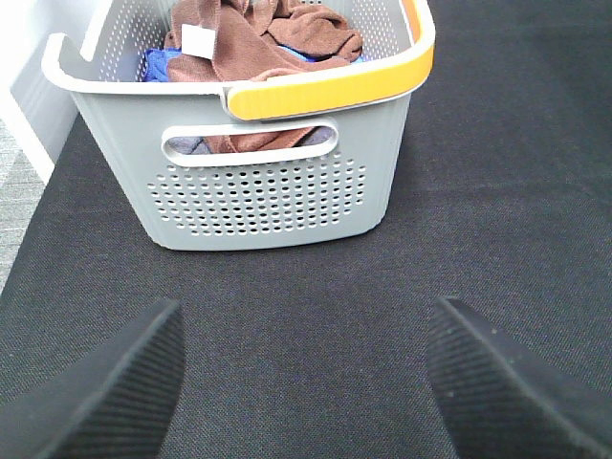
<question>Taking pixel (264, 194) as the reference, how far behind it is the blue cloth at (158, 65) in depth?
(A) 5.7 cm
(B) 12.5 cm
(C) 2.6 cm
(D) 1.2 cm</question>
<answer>(B)</answer>
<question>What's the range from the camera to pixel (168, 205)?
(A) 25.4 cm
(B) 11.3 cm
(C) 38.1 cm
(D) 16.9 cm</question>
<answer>(C)</answer>
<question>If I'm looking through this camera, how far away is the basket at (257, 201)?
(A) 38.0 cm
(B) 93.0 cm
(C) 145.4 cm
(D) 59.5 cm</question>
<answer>(A)</answer>
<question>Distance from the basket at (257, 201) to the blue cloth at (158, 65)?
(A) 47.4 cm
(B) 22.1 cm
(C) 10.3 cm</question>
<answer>(B)</answer>
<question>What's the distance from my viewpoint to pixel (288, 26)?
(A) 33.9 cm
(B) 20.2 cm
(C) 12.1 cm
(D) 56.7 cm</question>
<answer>(D)</answer>
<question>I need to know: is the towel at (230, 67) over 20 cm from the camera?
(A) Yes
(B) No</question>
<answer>(A)</answer>
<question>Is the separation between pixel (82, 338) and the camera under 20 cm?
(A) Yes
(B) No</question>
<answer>(B)</answer>
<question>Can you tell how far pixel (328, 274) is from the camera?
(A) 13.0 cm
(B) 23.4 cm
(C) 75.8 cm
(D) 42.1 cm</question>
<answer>(D)</answer>
